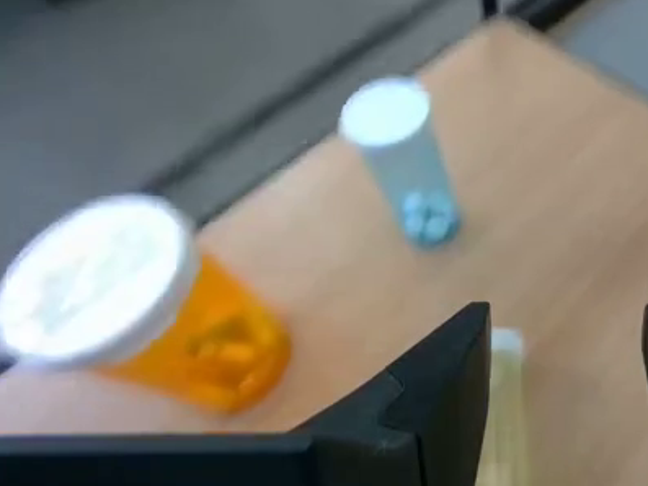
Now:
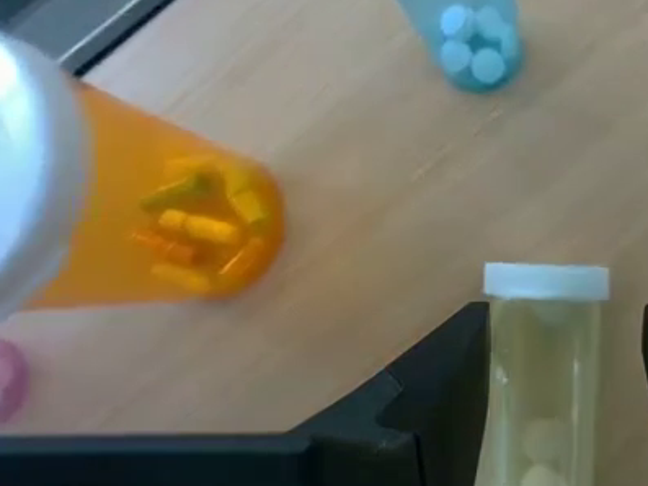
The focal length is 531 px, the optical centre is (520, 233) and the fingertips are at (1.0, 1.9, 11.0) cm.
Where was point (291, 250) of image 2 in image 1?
[292, 373]
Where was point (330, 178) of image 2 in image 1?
[324, 318]
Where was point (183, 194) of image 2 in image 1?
[217, 333]
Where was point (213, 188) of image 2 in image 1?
[239, 328]
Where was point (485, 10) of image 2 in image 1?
[434, 193]
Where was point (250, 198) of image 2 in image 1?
[265, 334]
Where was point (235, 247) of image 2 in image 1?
[252, 367]
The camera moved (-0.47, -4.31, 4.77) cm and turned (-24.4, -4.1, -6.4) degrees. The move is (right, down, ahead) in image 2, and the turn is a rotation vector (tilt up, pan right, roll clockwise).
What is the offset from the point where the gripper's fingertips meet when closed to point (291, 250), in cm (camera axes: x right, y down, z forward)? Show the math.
Match in image 1: (292, 373)
Lens distortion: small
With the camera's turn undone = (292, 373) rotated by (24.4, 4.1, 6.4) degrees = (337, 119)
Disparity in y = 119 - 250 = -131 px
Pixels from centre = 119 - 233 = -114 px
Depth = (focal length * move down - pixels from centre * move ahead) / disparity = (531 * (-4.31) - (-114) * 4.77) / (-131) = (-2288.61 - (-543.78)) / (-131) = -1744.83 / (-131) = 13.3 cm
Right of the camera = (x - centre x) * depth / focal length = (291 - 520) * 13.3 / 531 = -5.7 cm
Down from the camera = (y - centre y) * depth / focal length = (250 - 233) * 13.3 / 531 = 0.4 cm
Offset = (right, down, depth) - fingertips = (-5.7, 0.4, 13.3) - (1.0, 1.9, 11.0) = (-6.7, -1.5, 2.3) cm
Between the fingers? no
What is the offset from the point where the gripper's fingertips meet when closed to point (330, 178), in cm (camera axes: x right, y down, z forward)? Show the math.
Match in image 1: (324, 318)
Lens distortion: small
With the camera's turn undone = (324, 318) rotated by (24.4, 4.1, 6.4) degrees = (366, 68)
Disparity in y = 68 - 178 = -110 px
Pixels from centre = 68 - 233 = -165 px
Depth = (focal length * move down - pixels from centre * move ahead) / disparity = (531 * (-4.31) - (-165) * 4.77) / (-110) = (-2288.61 - (-787.05)) / (-110) = -1501.56 / (-110) = 13.7 cm
Right of the camera = (x - centre x) * depth / focal length = (330 - 520) * 13.7 / 531 = -4.9 cm
Down from the camera = (y - centre y) * depth / focal length = (178 - 233) * 13.7 / 531 = -1.4 cm
Offset = (right, down, depth) - fingertips = (-4.9, -1.4, 13.7) - (1.0, 1.9, 11.0) = (-5.9, -3.3, 2.7) cm
Between the fingers? no
